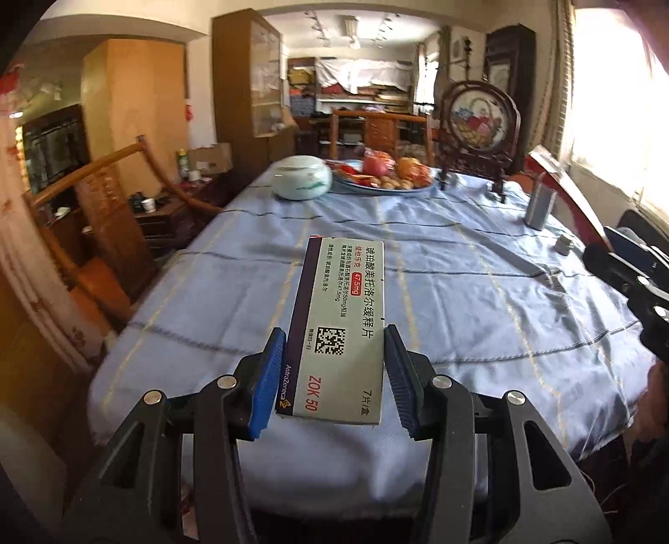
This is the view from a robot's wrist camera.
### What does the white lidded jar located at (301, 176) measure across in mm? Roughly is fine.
It measures about 140 millimeters.

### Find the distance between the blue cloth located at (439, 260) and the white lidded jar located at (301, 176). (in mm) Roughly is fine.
Approximately 335 millimeters.

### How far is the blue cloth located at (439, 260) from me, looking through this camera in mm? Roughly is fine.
The depth is 385 millimeters.

